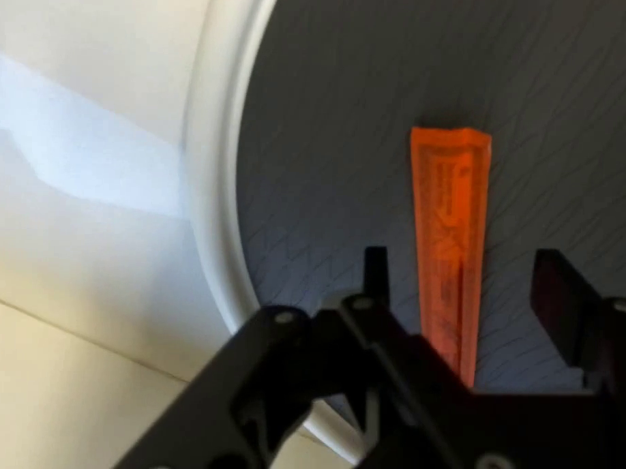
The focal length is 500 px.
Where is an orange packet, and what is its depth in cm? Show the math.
Position in the image: (451, 230)
Endpoints: (416, 256), (483, 256)
Size in the image = 483 - 416 = 67 px
True size ≈ 2.5 cm
Depth = focal length × true size / size in the image = 500 × 2.5 / 67 = 18.7 cm
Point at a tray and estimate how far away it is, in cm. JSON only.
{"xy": [211, 182], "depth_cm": 19.4}
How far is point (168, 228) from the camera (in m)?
0.247
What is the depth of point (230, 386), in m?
0.094
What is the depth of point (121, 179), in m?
0.234
